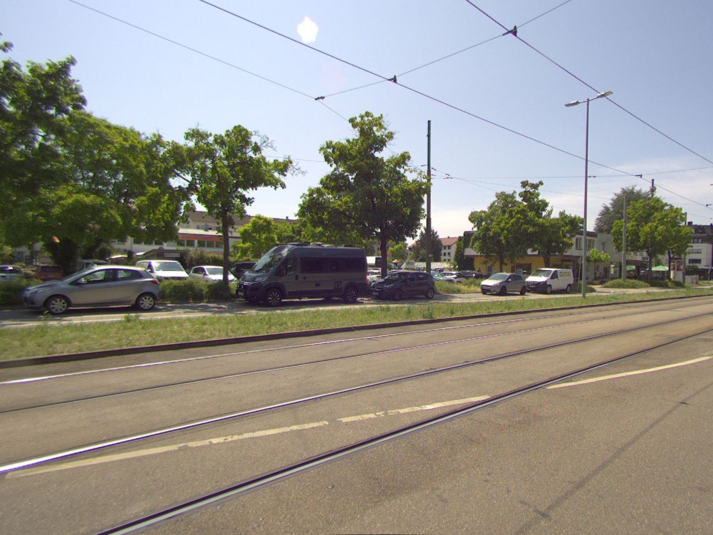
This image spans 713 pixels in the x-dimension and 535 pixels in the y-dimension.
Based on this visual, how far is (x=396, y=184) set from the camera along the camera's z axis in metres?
26.8

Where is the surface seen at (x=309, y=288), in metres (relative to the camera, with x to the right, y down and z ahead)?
(-2.03, 0.87, 19.28)

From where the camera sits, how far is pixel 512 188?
4581 cm

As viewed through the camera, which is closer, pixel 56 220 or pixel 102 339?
pixel 102 339

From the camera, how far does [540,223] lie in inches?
1418

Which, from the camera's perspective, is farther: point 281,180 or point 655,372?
point 281,180

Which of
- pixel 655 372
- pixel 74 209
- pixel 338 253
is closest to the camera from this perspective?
pixel 655 372

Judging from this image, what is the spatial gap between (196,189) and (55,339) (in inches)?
504

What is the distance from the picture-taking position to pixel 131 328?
8.57 meters

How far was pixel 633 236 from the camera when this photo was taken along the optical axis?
2207 inches

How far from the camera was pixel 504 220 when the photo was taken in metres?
37.3

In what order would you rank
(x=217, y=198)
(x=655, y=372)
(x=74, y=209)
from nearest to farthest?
(x=655, y=372) → (x=217, y=198) → (x=74, y=209)

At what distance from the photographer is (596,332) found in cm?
1056

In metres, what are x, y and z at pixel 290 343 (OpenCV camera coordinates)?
(-1.25, 1.40, 8.47)

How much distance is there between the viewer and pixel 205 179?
1870 centimetres

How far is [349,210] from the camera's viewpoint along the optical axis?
2642 cm

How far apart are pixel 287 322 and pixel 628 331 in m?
8.68

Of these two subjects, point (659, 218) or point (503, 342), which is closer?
point (503, 342)

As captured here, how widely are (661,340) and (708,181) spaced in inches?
1690

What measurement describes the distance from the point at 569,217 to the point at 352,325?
118 feet

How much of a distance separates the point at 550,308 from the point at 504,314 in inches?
139

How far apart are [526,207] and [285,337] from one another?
1374 inches

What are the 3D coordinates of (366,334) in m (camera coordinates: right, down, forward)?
(0.22, 1.45, 9.97)
